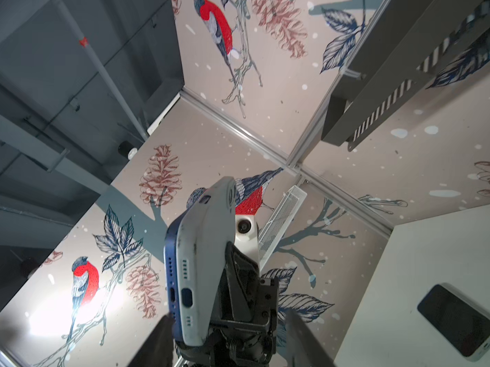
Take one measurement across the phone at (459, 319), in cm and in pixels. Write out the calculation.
Physical size ≈ 7.2 cm
Edges: (444, 336), (472, 305)
Size in the image = √((472 - 444)² + (336 - 305)²) = 42 px
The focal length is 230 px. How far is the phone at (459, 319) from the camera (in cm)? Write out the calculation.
Distance from the camera = focal length × physical size / size in the image = 230 × 7.2 / 42 = 39.4 cm
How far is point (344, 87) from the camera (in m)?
0.48
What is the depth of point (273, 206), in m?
0.88
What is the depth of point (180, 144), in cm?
93.2
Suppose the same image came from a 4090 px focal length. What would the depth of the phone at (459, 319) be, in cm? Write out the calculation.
Distance from the camera = focal length × physical size / size in the image = 4090 × 7.2 / 42 = 701.1 cm
